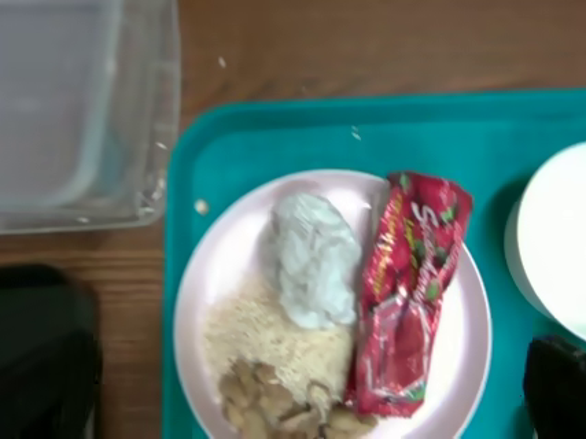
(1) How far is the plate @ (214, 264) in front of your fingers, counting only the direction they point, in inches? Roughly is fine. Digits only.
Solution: 6
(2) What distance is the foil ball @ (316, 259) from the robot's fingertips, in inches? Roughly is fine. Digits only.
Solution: 6
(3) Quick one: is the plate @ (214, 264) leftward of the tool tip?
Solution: yes
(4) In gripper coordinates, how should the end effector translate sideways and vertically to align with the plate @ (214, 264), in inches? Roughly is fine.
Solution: 2 left, 4 down
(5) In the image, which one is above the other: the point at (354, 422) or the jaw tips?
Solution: the jaw tips
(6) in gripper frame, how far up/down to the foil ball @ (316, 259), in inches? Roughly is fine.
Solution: 3 down
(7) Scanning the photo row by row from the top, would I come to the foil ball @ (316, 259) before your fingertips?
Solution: yes
